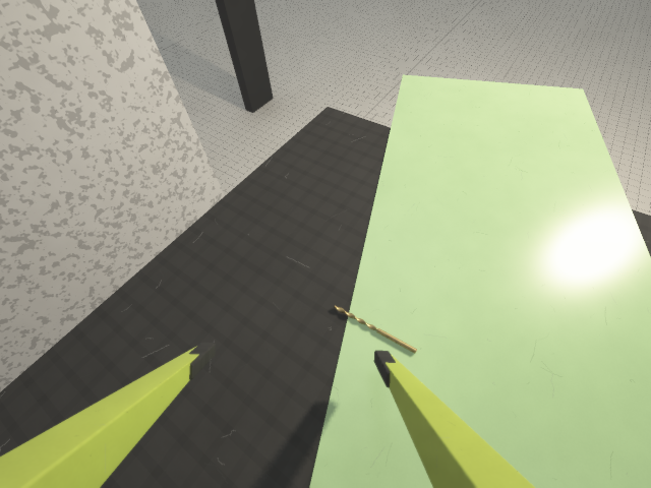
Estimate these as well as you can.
**Question:** what depth is the spot at pixel (87,26) at
(in cm) Leave out the unit.
**Answer:** 40.3

**Question:** Give me the direct distance from the spot at pixel (585,216) to the spot at pixel (87,26). (in cm) Leave out the unit.
**Answer:** 61.1

**Question:** Estimate the real-world distance between the spot at pixel (570,265) and the spot at pixel (447,247). (in cm) Leave out the unit.
**Answer:** 8.6

**Question:** farther from camera: the spot at pixel (582,104) or the spot at pixel (11,293)?
**Answer:** spot at pixel (11,293)

